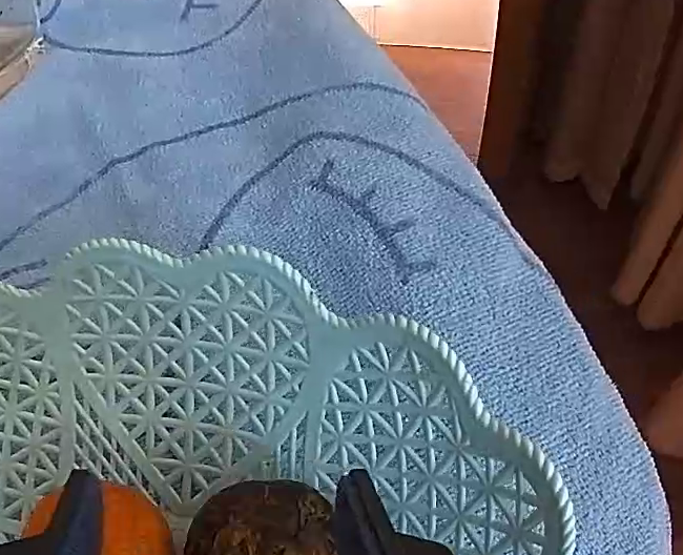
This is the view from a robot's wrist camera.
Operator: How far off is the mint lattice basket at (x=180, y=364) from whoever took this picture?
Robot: 16.1 cm
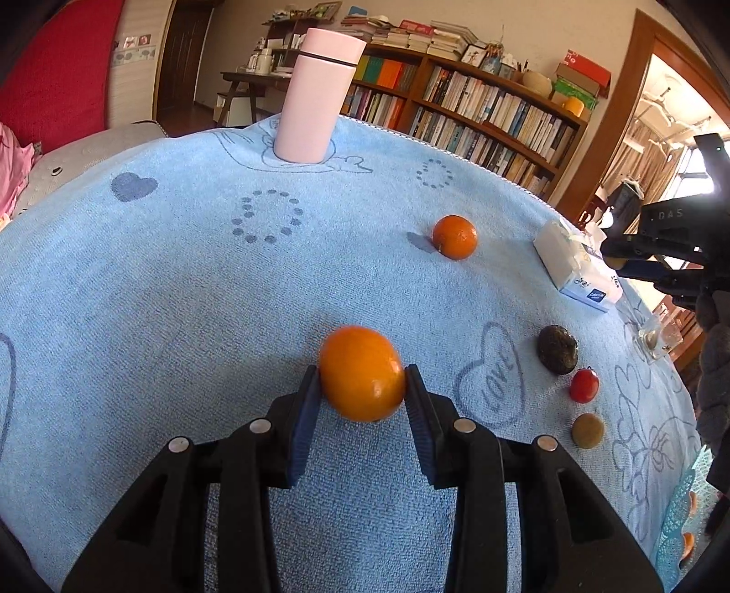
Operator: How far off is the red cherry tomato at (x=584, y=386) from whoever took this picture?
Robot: 15.5 cm
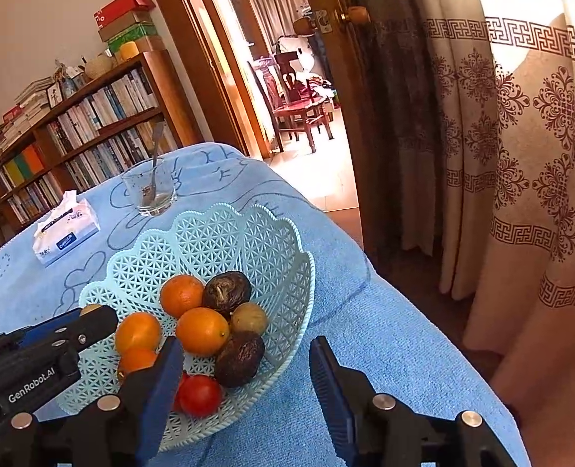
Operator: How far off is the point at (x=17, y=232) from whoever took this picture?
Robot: 158.7 cm
